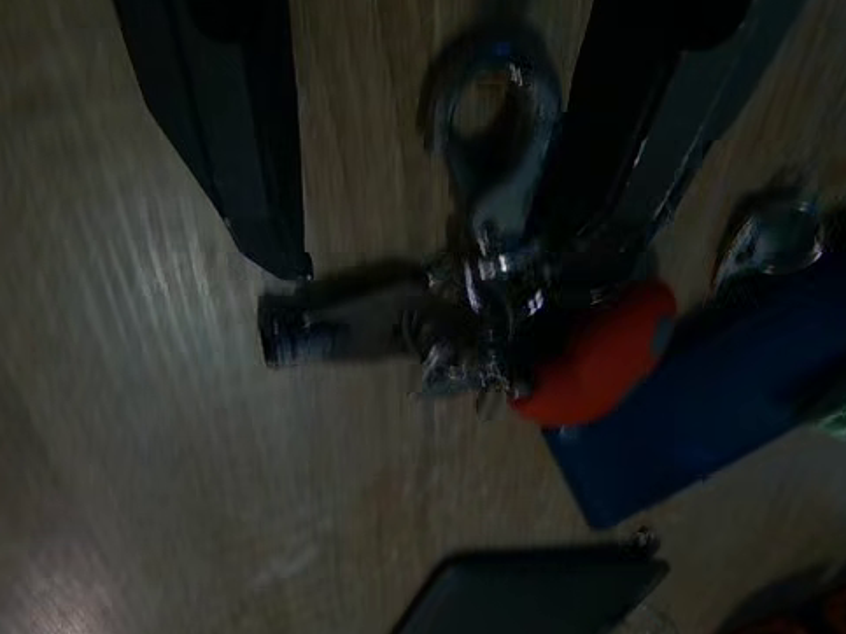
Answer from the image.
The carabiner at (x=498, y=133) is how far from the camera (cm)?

13 cm

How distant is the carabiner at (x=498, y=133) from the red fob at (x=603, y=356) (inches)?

2 in

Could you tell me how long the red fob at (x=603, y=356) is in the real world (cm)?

4 cm

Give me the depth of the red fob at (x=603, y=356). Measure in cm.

16 cm

